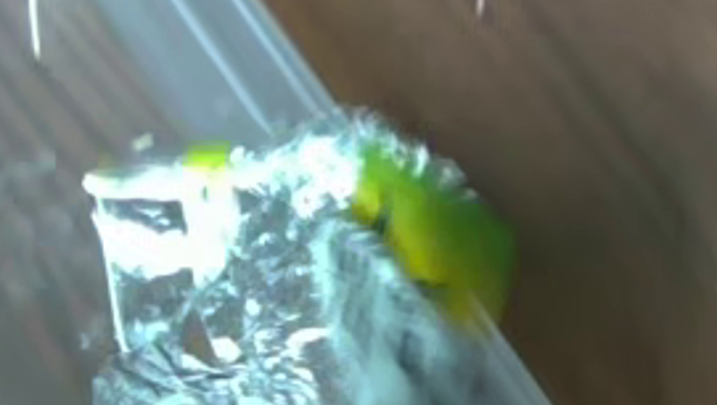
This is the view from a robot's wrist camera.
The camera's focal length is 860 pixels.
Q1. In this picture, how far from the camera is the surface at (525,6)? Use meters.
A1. 0.347 meters

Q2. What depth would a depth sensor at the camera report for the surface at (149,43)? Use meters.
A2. 0.301 meters

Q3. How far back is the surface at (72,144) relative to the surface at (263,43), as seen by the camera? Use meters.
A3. 0.078 meters

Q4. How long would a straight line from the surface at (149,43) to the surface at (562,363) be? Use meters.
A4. 0.181 meters

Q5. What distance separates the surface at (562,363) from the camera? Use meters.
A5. 0.300 meters

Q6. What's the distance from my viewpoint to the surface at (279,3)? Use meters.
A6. 0.324 meters

